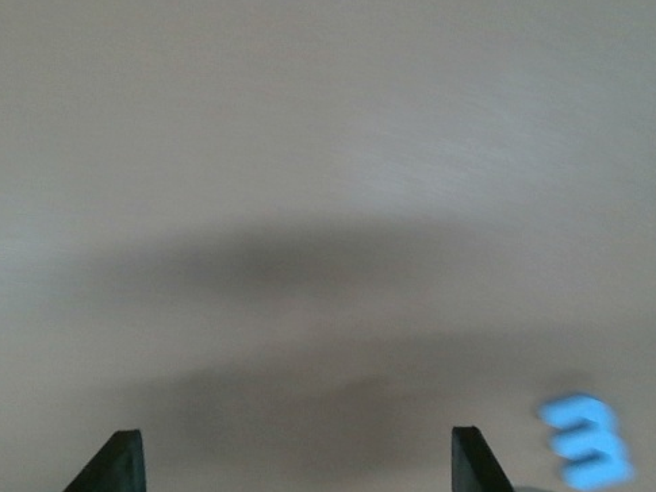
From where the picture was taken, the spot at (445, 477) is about 22.4 cm away.
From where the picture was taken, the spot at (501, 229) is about 21.5 cm away.
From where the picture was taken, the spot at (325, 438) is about 23.0 cm away.
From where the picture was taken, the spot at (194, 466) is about 23.9 cm away.
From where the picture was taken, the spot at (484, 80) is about 21.2 cm away.
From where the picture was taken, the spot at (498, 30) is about 21.0 cm away.
